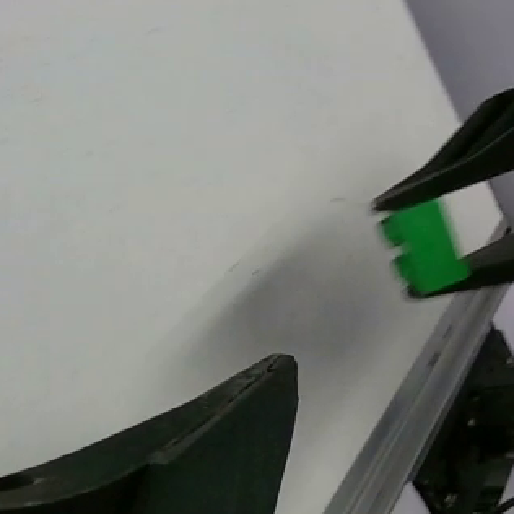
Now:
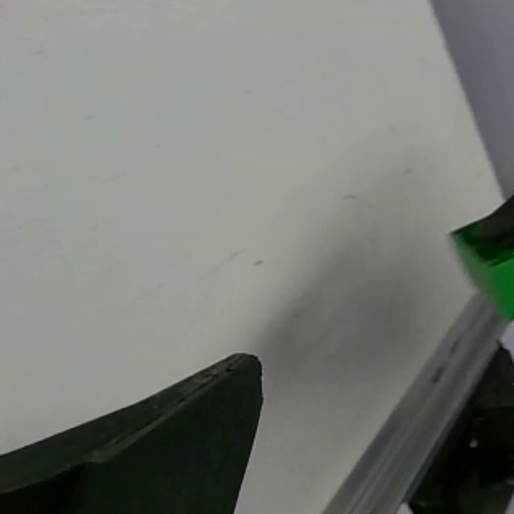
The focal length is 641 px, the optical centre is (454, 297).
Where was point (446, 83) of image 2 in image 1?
[424, 78]
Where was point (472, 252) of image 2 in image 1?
moved
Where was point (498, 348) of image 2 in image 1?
[490, 330]
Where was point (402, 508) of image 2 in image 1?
[407, 488]
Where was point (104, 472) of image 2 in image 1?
on the gripper
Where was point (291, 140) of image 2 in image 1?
[279, 150]
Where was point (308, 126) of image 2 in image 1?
[294, 135]
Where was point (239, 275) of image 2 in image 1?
[240, 283]
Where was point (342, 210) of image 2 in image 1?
[332, 212]
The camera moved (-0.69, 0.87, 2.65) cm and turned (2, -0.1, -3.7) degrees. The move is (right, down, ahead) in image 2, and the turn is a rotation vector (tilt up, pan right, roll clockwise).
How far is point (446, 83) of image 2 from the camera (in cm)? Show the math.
Match in image 1: (424, 78)
Lens distortion: small
With the camera's turn undone = (424, 78) rotated by (-2, 0.1, 3.7) degrees = (439, 101)
Shift in y = 101 - 83 = 18 px
Pixels from centre = 101 - 297 = -196 px
Depth = (focal length · move down - pixels from centre · move ahead) / shift = (641 · 0.87 - (-196) · 2.65) / 18 = (557.67 - (-519.4)) / 18 = 1077.07 / 18 = 59.8 cm
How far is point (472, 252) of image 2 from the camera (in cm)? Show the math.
Match in image 1: it moved, so can't triangulate
Depth by eye ≈ 22.8 cm
